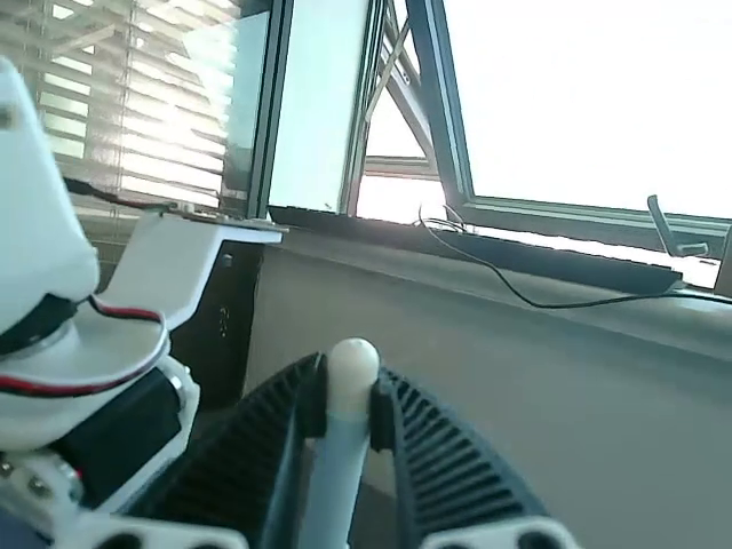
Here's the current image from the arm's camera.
Prompt: Could you estimate how far point column 272, row 140 is from the camera?
Response: About 0.693 m.

Prompt: Point column 157, row 378 is how far from the camera?
Response: About 0.140 m.

Prompt: How far is the pen at column 348, row 364 from where the picture was taken?
Response: About 0.123 m.

Prompt: Using depth, how far is the pen at column 348, row 364 from point column 580, row 454?
Response: About 0.366 m.

Prompt: Looking at this photo, is point column 501, row 447 farther from the camera than point column 281, row 301?
Response: Nope.

Prompt: the depth at point column 580, row 454?
Response: About 0.421 m.

Prompt: How far apart are point column 272, row 140 and point column 281, row 301 in real space, point to point?
Response: About 0.218 m.

